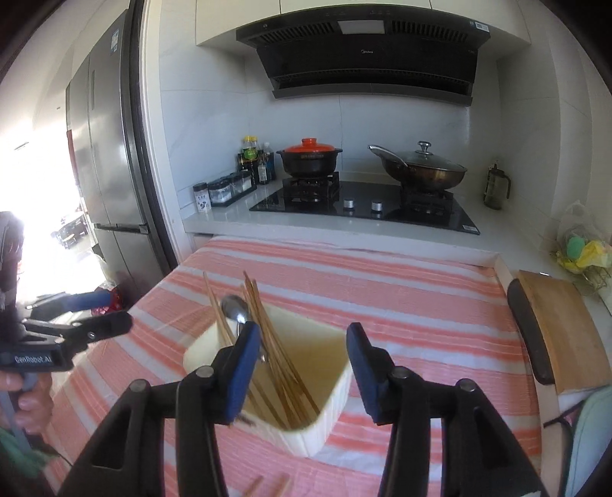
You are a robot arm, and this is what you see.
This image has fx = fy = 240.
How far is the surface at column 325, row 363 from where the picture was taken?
25.2 centimeters
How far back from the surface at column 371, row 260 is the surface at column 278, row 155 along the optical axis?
54.6 centimeters
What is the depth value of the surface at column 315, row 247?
63.1 centimeters
